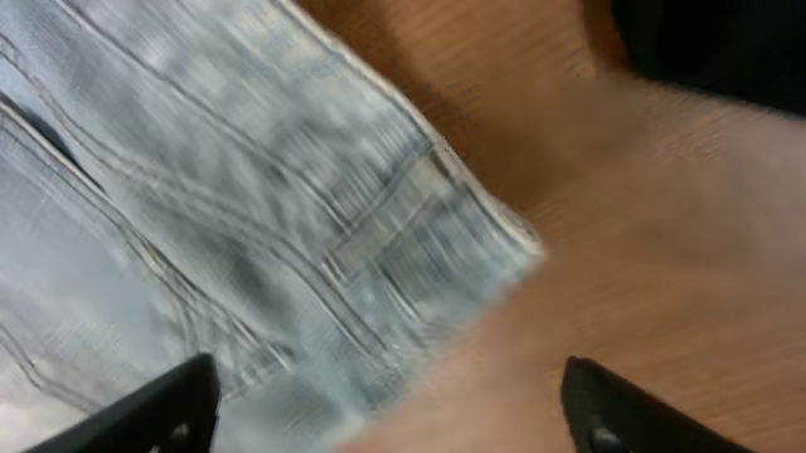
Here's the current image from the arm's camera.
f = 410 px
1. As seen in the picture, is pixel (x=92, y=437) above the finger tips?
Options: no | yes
no
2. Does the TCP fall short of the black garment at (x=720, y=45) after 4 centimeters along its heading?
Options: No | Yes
No
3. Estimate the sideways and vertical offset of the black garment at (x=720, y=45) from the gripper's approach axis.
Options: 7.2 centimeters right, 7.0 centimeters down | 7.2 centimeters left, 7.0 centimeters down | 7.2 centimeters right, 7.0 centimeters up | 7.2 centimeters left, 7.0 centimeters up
7.2 centimeters right, 7.0 centimeters up
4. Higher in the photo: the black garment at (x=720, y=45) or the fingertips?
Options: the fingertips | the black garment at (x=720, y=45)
the black garment at (x=720, y=45)
